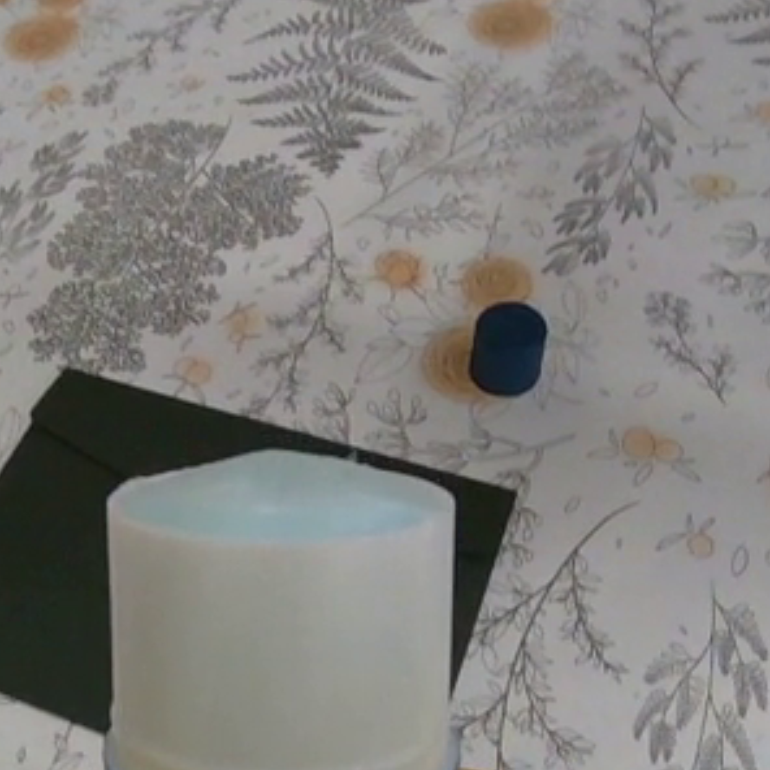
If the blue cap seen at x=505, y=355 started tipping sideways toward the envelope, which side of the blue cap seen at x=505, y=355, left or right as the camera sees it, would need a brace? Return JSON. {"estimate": "left"}
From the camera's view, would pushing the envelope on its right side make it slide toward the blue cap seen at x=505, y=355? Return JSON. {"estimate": "no"}
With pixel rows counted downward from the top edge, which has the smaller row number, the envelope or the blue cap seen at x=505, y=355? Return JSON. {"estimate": "the blue cap"}
